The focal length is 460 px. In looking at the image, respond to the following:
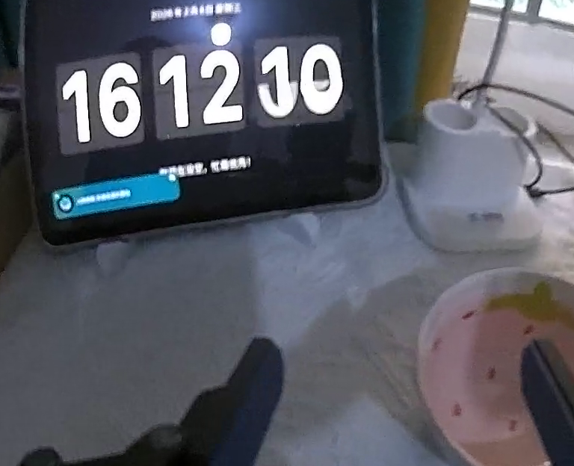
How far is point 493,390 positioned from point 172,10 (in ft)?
0.986

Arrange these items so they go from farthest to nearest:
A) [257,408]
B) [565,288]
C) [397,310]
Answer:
[397,310]
[565,288]
[257,408]

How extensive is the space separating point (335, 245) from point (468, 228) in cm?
9.6

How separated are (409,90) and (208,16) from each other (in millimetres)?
169

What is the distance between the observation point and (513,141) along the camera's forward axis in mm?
293

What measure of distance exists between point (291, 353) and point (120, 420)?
0.336 feet

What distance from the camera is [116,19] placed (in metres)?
0.263

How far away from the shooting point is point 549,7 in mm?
1572

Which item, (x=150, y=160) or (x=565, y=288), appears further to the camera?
(x=150, y=160)

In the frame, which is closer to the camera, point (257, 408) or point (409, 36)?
point (257, 408)

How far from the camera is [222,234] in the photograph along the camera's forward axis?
316 mm

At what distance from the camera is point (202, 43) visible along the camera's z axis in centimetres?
27.8

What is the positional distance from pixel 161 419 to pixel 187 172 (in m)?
0.154

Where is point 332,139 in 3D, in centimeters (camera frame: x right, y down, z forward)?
(3.0, -6.4, 30.7)

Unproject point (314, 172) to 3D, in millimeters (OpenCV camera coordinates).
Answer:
(18, -41, 310)

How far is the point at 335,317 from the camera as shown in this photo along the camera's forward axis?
0.867 ft

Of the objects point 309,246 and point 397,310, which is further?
point 309,246

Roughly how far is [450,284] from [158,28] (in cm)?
25.4

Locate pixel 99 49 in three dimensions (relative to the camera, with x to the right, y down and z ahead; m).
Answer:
(-0.128, -0.116, 0.266)

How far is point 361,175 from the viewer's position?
31.6 centimetres

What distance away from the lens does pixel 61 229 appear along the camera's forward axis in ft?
0.935

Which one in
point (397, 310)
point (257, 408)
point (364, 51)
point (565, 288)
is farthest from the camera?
point (364, 51)

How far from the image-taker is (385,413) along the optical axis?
21.9cm
